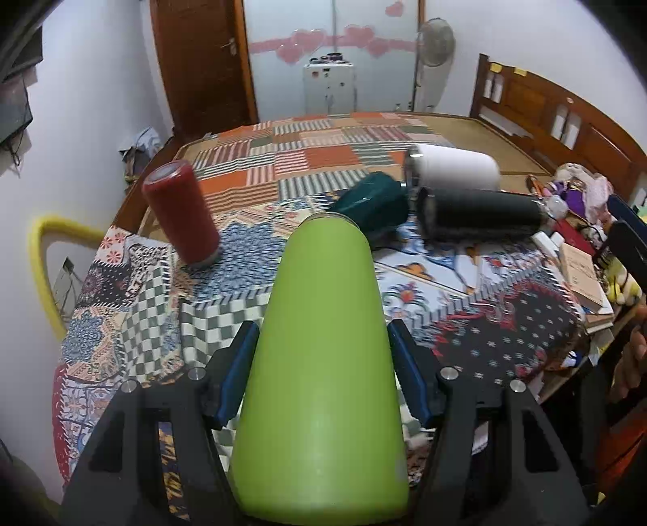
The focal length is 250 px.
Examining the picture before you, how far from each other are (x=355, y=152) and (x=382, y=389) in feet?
2.955

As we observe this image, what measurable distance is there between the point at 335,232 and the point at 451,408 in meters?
0.109

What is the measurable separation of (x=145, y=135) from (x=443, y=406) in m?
2.054

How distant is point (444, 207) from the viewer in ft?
0.797

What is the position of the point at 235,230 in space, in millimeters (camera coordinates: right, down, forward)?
(-123, -42, 326)

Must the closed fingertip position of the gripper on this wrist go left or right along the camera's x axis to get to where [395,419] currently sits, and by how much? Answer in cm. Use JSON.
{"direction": "right", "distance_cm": 2.5}

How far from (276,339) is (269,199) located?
639mm

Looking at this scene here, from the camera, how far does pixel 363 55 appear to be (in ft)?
5.062

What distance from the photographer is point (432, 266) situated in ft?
0.853

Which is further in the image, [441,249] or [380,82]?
[380,82]

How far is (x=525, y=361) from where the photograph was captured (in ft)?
0.556

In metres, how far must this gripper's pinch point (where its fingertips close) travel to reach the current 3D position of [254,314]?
0.127

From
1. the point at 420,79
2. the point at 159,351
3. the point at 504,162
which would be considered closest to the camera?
the point at 159,351

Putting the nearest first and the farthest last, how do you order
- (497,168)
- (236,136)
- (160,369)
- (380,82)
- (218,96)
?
(160,369)
(497,168)
(236,136)
(380,82)
(218,96)

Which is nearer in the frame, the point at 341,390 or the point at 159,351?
the point at 341,390

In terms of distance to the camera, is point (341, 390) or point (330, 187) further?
point (330, 187)

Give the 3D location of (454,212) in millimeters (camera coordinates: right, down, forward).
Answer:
(144, -53, 244)

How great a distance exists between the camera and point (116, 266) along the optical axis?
435 millimetres

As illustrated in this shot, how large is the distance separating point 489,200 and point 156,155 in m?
1.118

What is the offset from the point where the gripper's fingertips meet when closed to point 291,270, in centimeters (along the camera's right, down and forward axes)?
(-1.6, -3.0, -0.7)

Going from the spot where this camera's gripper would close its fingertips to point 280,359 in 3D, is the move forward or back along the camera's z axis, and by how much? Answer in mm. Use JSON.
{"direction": "back", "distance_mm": 46}

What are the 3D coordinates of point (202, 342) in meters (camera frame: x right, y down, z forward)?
(-0.117, 0.079, 0.210)

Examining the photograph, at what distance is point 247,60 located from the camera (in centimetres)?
140.2

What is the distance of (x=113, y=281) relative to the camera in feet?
1.305

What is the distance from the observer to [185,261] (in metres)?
0.259

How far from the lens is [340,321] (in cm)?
9.3

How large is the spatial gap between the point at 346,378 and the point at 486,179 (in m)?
0.327
